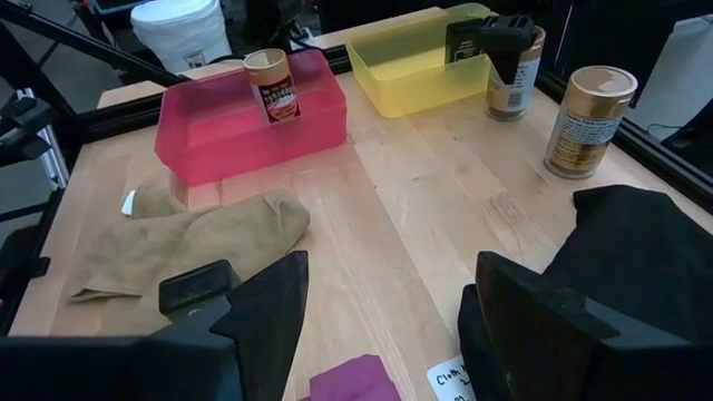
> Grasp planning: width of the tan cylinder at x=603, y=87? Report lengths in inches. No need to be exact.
2 in
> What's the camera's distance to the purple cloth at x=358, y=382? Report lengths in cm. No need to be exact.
28 cm
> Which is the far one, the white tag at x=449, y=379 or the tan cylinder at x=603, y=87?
the tan cylinder
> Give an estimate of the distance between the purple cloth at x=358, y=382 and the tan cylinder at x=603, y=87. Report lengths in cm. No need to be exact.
36 cm
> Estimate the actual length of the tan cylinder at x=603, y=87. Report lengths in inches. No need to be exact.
5 in
